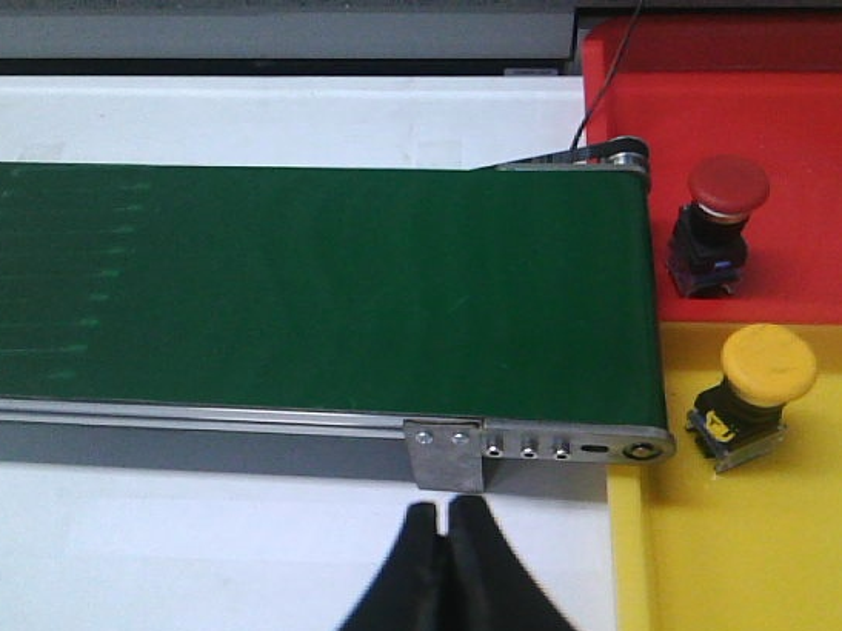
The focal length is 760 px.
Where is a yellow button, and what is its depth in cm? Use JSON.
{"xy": [768, 362], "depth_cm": 31.7}
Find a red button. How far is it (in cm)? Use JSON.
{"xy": [730, 185], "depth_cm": 37.4}
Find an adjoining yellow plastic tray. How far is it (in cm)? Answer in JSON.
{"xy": [778, 576], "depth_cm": 34.4}
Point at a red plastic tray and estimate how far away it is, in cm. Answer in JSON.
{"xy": [822, 96], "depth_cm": 51.7}
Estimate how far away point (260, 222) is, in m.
0.389
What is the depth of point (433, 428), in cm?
32.4
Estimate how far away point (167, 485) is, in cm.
38.9
